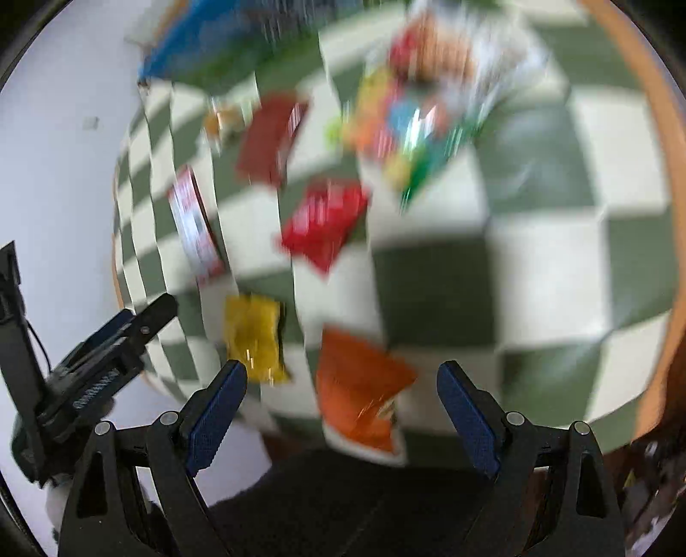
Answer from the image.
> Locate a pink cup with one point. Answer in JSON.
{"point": null}
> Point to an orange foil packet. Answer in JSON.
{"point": [360, 390]}
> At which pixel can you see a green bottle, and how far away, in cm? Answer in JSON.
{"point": null, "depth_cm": null}
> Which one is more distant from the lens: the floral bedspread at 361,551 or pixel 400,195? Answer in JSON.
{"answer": null}
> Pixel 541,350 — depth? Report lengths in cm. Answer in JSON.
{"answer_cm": 13.0}
